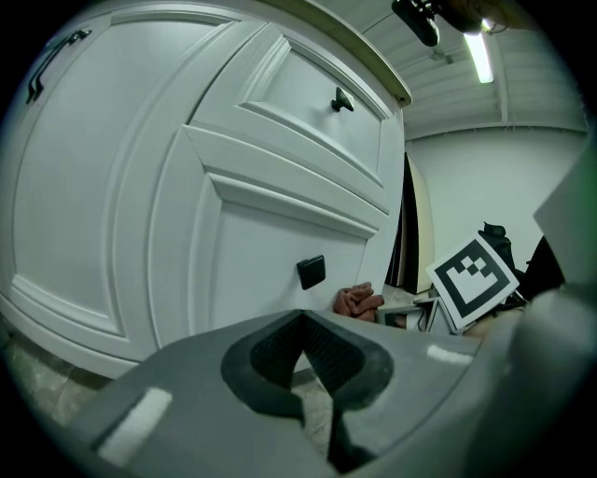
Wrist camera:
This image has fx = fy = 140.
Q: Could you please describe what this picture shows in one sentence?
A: A gripper with dark-lined fingers is in front of a white cabinet with black hardware, with a black-and-white patterned marker and some clutter in the background to the right.
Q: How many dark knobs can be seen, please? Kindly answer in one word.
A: Two
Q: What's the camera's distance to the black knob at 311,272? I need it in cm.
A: 13 centimetres.
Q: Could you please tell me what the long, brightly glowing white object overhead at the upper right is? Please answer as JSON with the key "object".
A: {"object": "ceiling light"}
